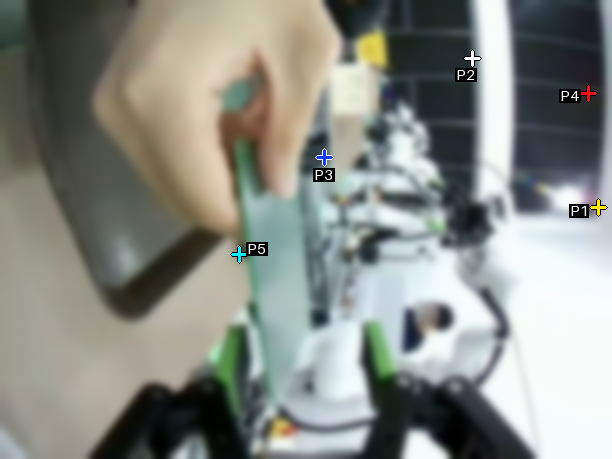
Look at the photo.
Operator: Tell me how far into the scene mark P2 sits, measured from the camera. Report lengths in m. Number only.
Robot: 4.68
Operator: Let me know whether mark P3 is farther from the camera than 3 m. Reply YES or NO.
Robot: NO
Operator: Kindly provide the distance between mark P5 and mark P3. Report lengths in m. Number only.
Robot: 1.44
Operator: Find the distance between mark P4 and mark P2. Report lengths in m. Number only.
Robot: 2.20
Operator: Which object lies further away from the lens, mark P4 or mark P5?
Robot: mark P4
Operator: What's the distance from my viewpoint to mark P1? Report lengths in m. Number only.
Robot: 4.66
